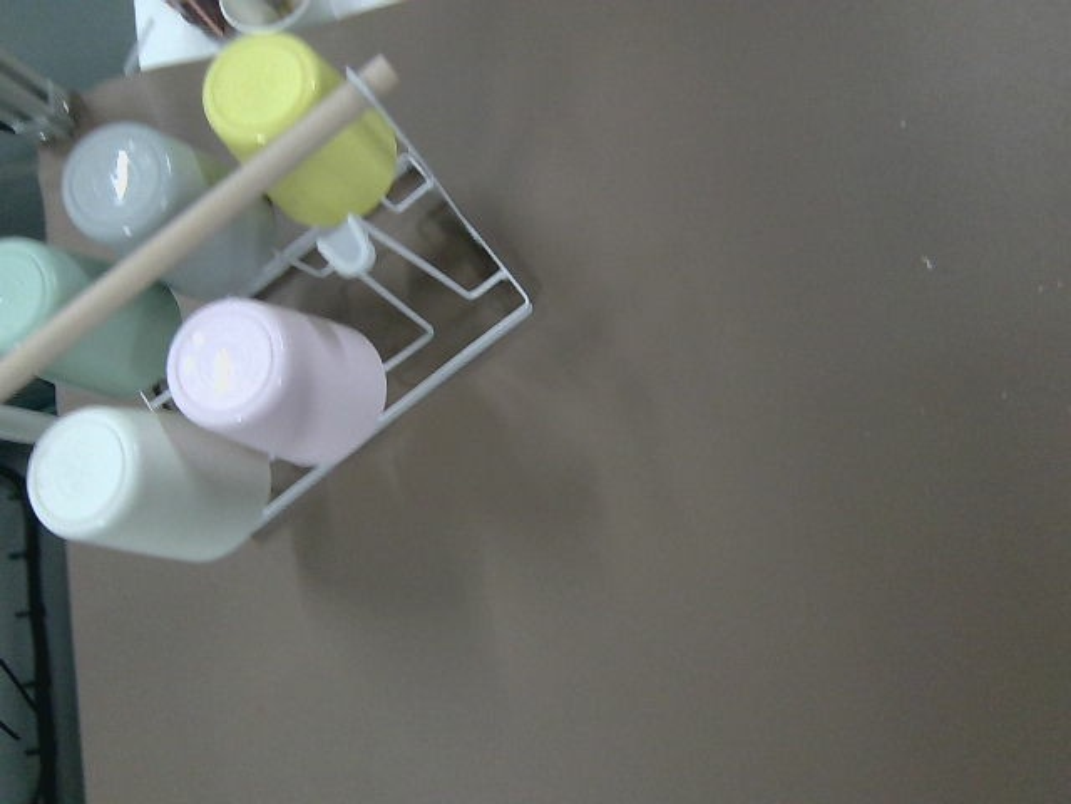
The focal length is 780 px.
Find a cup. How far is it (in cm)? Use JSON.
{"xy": [285, 381], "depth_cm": 31.9}
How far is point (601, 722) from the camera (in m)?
0.425
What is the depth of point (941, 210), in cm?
44.0
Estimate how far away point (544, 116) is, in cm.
49.1
